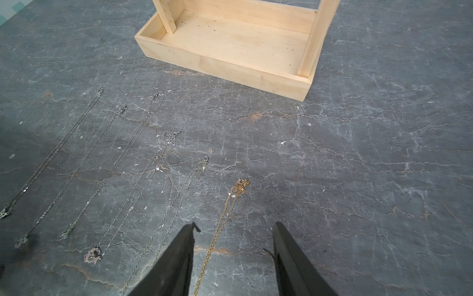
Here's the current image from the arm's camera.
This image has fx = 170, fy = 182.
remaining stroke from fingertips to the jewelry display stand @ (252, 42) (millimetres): 299
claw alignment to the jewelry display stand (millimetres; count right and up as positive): [34, 107]
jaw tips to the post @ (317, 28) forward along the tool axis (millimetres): 158
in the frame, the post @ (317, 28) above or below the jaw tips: above
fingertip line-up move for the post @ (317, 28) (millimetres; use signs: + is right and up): [94, 113]
